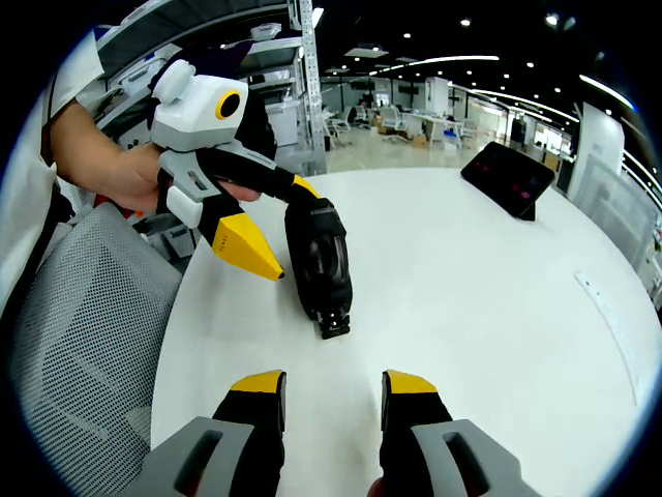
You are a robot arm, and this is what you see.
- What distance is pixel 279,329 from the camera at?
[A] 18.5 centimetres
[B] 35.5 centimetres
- A
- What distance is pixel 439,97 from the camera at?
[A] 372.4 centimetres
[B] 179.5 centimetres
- A
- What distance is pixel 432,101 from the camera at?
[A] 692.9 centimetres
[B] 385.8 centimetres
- B
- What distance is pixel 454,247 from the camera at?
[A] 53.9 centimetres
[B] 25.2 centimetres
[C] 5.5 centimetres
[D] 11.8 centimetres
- B
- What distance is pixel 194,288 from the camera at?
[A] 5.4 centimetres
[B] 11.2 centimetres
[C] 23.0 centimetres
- C
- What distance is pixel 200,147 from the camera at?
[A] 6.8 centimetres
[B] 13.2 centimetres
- B
